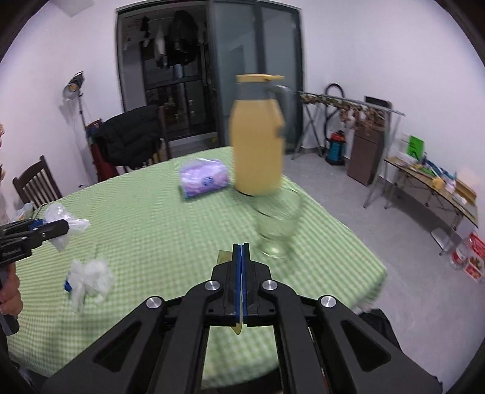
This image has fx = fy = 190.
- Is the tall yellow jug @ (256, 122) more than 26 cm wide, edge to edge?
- no
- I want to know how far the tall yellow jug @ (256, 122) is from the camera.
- I'd say 39.8 cm.
